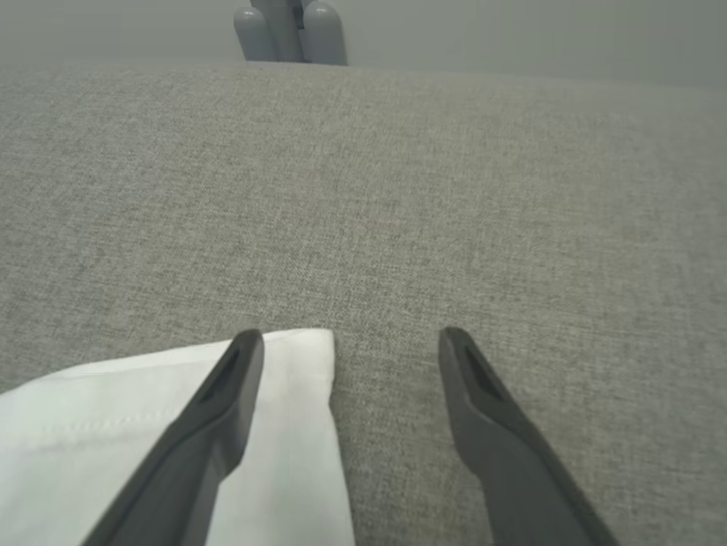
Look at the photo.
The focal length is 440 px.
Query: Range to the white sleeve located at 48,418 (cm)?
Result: about 10.5 centimetres
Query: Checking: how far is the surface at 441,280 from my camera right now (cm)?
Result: about 12.6 centimetres
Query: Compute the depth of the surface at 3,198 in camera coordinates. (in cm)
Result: about 16.1 centimetres
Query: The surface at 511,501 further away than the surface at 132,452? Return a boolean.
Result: false
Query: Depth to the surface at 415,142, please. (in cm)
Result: about 16.2 centimetres
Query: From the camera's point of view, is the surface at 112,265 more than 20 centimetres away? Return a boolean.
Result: false
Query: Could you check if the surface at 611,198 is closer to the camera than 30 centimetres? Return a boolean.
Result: true
